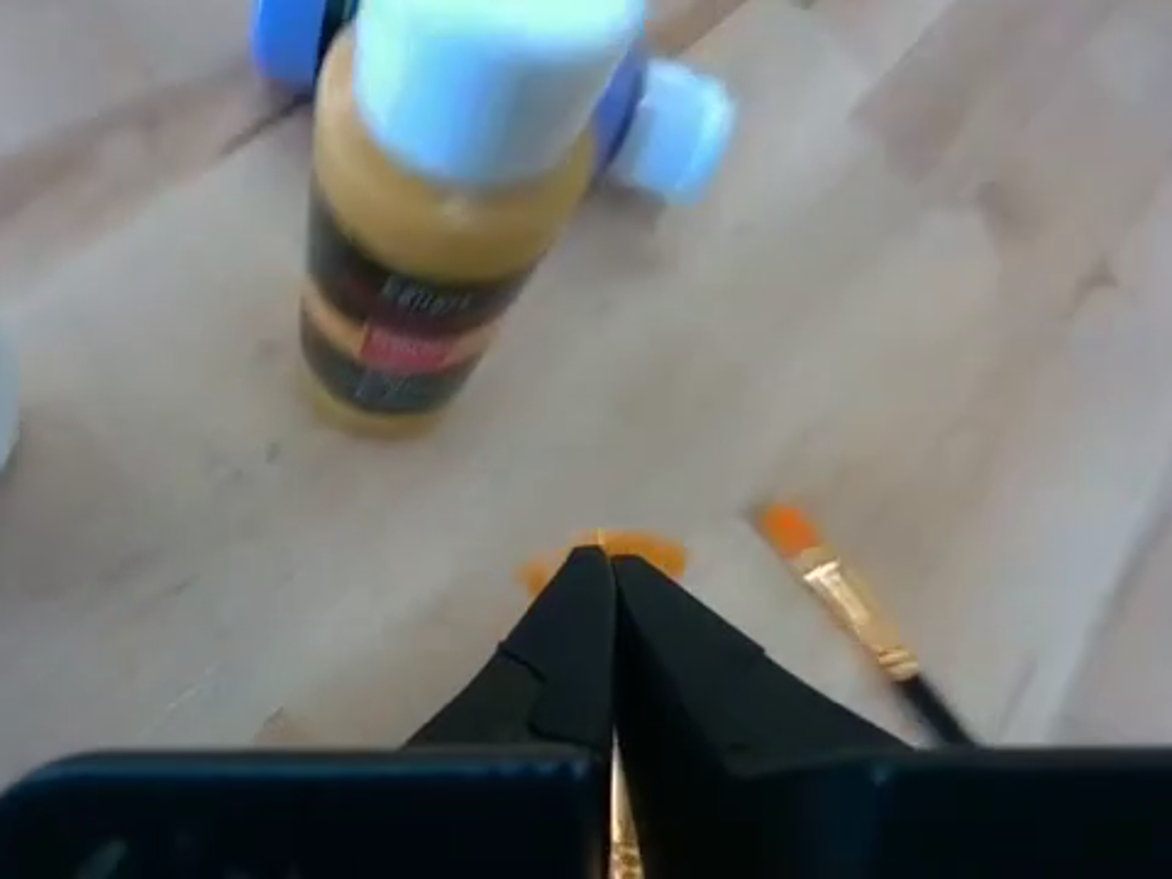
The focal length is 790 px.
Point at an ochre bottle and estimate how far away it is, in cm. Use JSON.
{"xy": [465, 81], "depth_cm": 7.2}
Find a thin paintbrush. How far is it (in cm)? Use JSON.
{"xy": [784, 526], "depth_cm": 17.6}
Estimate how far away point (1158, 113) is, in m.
0.28
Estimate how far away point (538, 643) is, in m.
0.08
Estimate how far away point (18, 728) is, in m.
0.12
